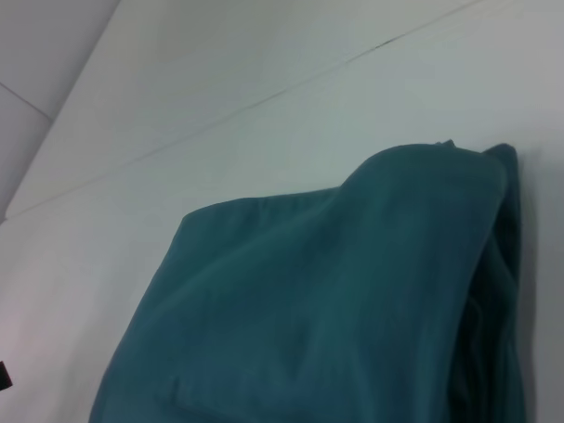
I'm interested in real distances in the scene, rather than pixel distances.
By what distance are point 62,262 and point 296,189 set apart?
1.125 ft

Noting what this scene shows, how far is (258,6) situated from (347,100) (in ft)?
0.912

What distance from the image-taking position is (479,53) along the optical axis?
348 mm

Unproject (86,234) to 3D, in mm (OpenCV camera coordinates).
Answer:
(-212, 25, 619)

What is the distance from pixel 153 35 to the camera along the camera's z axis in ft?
2.836

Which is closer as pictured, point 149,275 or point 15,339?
point 149,275

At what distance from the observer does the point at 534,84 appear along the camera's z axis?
305mm

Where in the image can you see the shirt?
(333, 315)

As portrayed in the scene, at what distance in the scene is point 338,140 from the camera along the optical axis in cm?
39.7

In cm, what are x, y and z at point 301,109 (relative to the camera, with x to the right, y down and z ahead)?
(1.6, -8.2, 45.5)

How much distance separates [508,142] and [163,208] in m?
0.328

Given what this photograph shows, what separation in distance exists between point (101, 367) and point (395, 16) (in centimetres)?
35.6

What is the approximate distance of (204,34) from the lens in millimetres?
711

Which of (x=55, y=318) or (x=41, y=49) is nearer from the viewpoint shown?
(x=55, y=318)

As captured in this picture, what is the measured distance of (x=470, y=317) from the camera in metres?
0.247

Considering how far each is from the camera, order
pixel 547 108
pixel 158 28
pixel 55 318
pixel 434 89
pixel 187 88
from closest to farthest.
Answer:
pixel 547 108
pixel 434 89
pixel 55 318
pixel 187 88
pixel 158 28

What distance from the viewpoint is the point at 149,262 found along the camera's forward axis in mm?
487

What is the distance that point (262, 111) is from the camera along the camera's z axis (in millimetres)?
498
